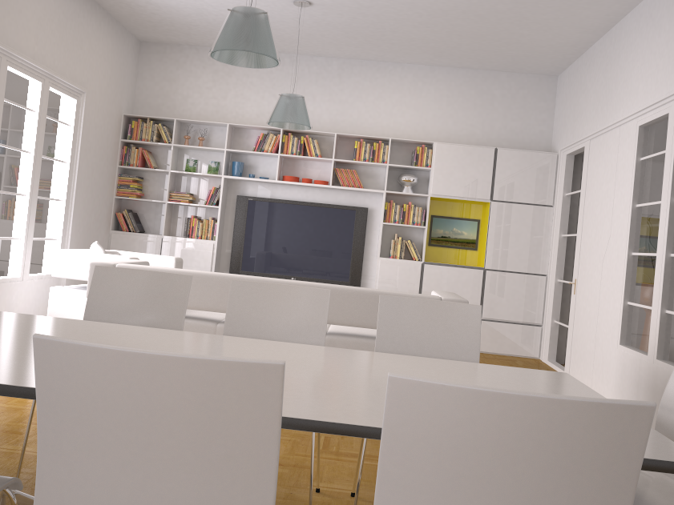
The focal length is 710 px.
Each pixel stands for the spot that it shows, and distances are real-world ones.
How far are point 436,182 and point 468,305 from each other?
5404 mm

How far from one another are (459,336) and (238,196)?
6.01m

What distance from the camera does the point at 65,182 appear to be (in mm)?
7422

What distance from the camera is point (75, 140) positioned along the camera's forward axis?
7489 mm

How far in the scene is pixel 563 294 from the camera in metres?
8.31

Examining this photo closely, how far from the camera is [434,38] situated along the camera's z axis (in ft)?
25.5

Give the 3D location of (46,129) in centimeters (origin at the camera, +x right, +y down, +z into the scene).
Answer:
(-285, -121, 691)

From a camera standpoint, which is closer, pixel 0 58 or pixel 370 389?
pixel 370 389

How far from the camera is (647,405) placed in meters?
1.26

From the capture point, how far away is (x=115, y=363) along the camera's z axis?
128 cm

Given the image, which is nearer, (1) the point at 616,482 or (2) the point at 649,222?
(1) the point at 616,482

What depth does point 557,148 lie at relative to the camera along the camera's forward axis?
860 centimetres

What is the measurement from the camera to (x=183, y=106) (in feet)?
29.8

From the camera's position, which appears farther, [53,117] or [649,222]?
[53,117]

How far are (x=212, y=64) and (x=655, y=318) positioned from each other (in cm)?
620

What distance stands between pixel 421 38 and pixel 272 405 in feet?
23.3

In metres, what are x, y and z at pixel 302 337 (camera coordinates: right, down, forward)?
(-0.16, 0.39, 3.29)

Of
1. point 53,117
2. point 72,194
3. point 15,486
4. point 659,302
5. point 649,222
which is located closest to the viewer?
point 15,486

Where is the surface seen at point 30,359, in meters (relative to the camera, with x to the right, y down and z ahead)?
(-0.89, 0.31, 2.07)

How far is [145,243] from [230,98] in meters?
2.15

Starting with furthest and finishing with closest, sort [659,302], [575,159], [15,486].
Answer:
[575,159], [659,302], [15,486]

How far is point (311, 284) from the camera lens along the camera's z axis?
191 inches

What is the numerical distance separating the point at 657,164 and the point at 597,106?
172cm
